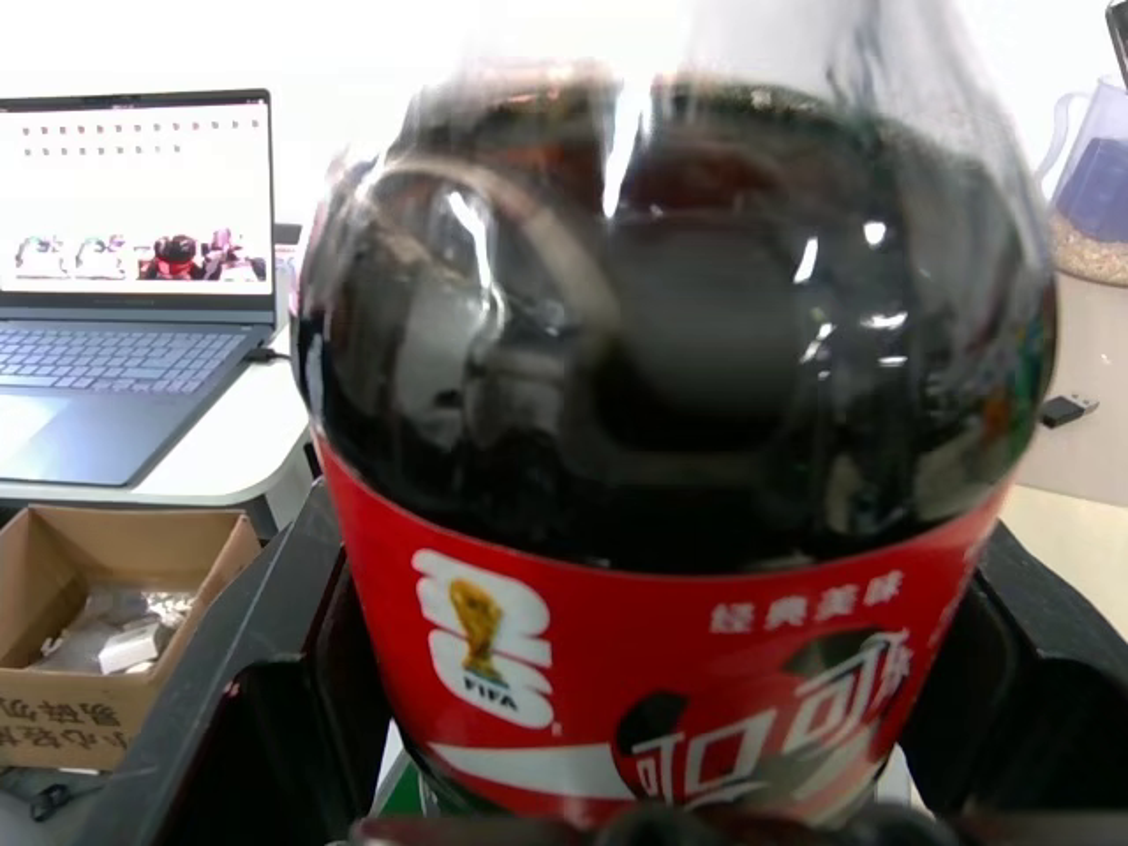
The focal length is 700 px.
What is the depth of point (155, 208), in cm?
71.6
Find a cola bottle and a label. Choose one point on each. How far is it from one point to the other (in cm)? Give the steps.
Cola bottle: at (675, 612), depth ≈ 5.0 cm
Label: at (573, 691), depth ≈ 5.3 cm
Difference across the image ≈ 1.0 cm
Depth difference = 5.3 − 5.0 = 0.3 cm
Distance = √(difference across the image² + depth difference²) = √(1.0² + 0.3²) = 1.0 cm
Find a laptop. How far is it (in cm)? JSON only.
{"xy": [138, 194], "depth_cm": 71.4}
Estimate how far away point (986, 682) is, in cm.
6.2
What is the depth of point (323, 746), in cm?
6.2
